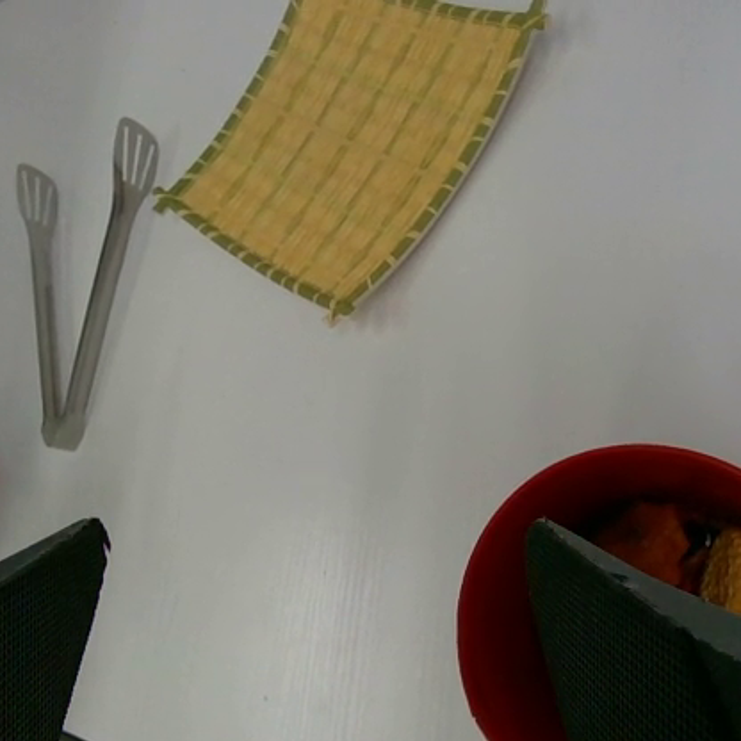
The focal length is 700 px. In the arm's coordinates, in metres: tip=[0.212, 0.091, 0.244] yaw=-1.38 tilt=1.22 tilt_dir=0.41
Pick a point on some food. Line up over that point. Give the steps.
Food: at (725, 565)
Where the gripper would land: (558, 590)
Gap right in the image ~ 0.075 m
Gap up in the image ~ 0.005 m
Image right, in the arm's axes = (cos(yaw), sin(yaw)) = (cos(-1.38), sin(-1.38)) = (0.190, -0.982)
Image up, in the arm's axes = (-sin(yaw), cos(yaw)) = (0.982, 0.190)
Move = gap right * image right + gap up * image up = 0.075 * (0.190, -0.982) + 0.005 * (0.982, 0.190) = (0.019, -0.073) m
New position = tip + move = (0.212, 0.091) + (0.019, -0.073) = (0.231, 0.018) m
Distance to move = sqrt(0.019**2 + (-0.073)**2) = 0.075 m
Already lined up (within 0.02 m)? 0.075 >= 0.02, so no
